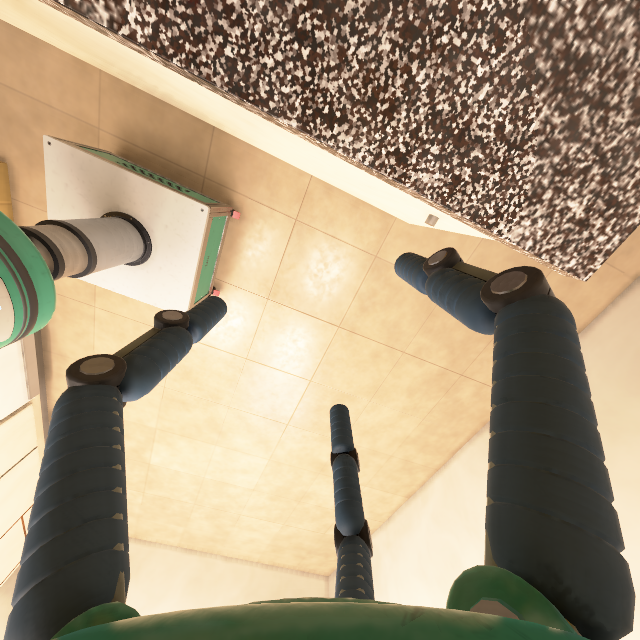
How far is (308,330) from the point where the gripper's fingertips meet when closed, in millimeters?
1272

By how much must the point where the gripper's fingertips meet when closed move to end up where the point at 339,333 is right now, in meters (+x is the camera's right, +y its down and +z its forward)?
(0.118, 0.072, 1.276)

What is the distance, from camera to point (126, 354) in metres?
0.09

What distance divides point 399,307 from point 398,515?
210.9 cm

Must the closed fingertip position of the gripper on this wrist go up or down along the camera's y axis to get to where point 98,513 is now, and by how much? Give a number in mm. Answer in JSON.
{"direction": "down", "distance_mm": 30}

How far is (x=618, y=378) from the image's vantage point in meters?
1.21

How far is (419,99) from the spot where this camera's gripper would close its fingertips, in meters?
0.32

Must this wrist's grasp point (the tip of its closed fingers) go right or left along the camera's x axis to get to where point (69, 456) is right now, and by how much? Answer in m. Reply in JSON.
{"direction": "left", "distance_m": 0.059}

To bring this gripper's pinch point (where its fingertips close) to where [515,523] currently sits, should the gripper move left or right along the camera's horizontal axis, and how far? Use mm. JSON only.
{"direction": "right", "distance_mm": 29}

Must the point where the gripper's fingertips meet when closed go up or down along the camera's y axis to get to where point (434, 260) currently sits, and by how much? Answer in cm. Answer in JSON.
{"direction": "up", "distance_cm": 3.6}

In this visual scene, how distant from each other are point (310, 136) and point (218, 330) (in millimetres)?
1323

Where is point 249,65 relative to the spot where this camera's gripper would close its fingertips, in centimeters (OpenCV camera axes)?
(-8.0, -29.9, 10.3)

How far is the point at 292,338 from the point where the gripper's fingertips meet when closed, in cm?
130.8

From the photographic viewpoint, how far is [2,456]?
4.830 ft

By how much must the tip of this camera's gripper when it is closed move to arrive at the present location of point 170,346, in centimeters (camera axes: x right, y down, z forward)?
(-6.4, 0.1, -6.6)

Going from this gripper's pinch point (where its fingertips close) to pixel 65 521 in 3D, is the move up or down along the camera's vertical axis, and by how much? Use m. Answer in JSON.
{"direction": "down", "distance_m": 0.029}

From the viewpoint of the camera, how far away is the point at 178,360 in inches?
4.19

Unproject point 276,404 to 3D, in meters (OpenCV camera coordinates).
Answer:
(-0.310, 0.603, 1.694)

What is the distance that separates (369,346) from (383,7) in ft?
4.43

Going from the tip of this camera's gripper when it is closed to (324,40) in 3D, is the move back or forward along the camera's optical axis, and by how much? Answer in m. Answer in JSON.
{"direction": "forward", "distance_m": 0.094}
